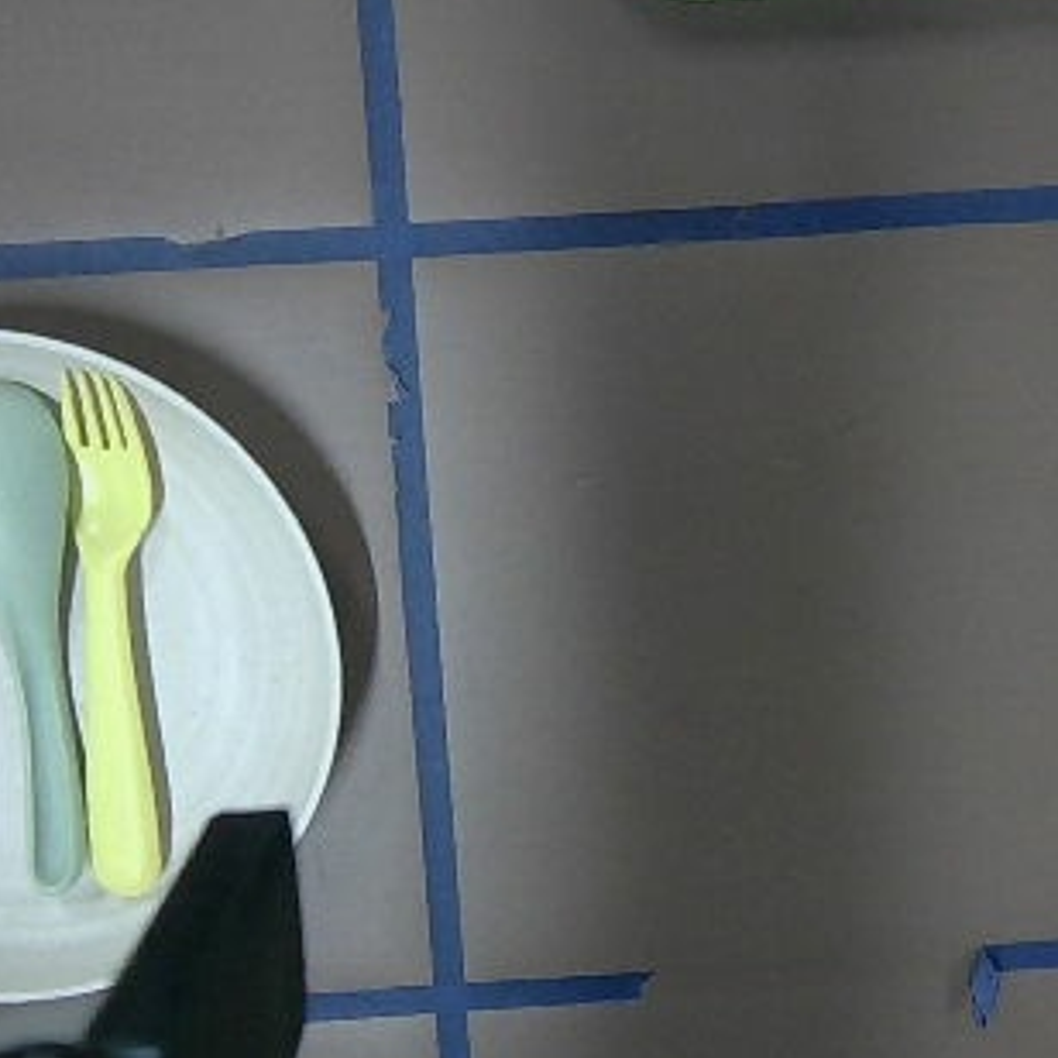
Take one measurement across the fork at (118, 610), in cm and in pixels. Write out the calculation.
Actual span ≈ 16.0 cm
Edge pixels: (104, 374), (137, 899)
Span in pixels = sqrt((137 - 104)^2 + (899 - 374)^2) = 526 px
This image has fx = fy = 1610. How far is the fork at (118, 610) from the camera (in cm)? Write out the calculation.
Depth = focal length * actual span / span in pixels = 1610 * 16.0 / 526 = 49.0 cm
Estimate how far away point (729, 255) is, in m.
0.465
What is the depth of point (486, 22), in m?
0.448
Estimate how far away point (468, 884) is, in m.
0.502
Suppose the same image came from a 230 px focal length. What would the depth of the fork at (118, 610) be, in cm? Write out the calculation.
Depth = focal length * actual span / span in pixels = 230 * 16.0 / 526 = 7.0 cm
